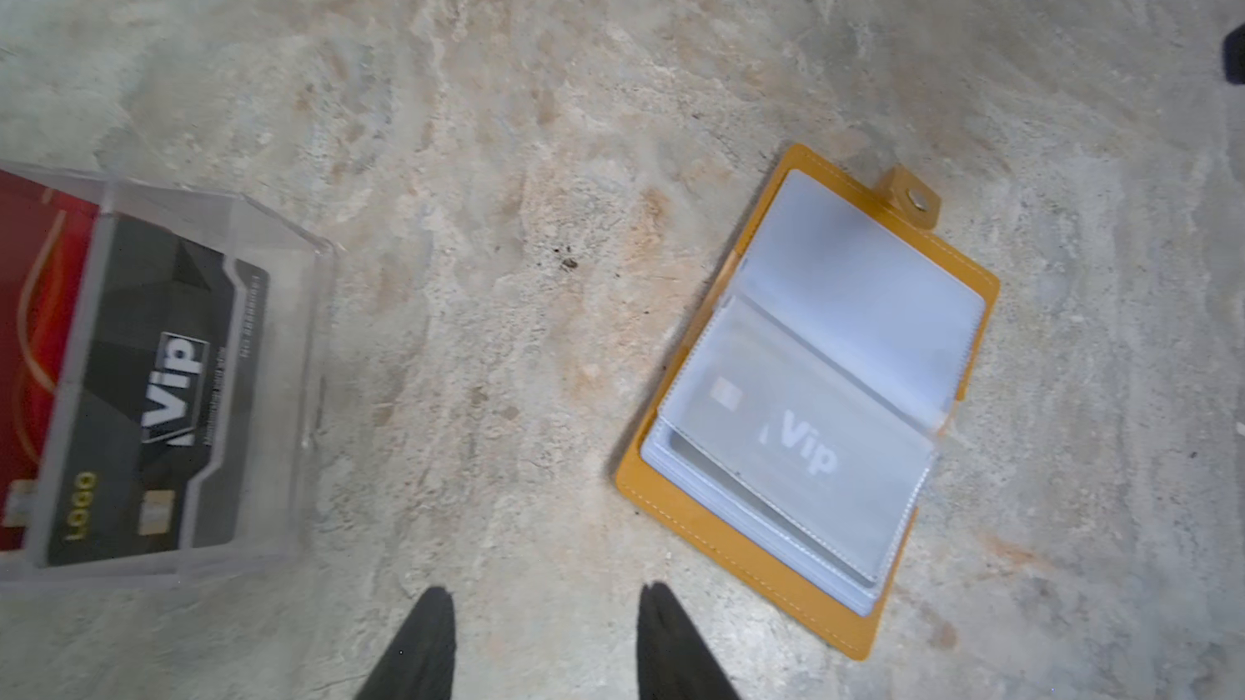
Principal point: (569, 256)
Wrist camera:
What is the position of the black Vip card expressed in the camera frame? Axes: x right, y down, z forward. Answer in centimeters.
Answer:
(-11.0, 4.7, 15.8)
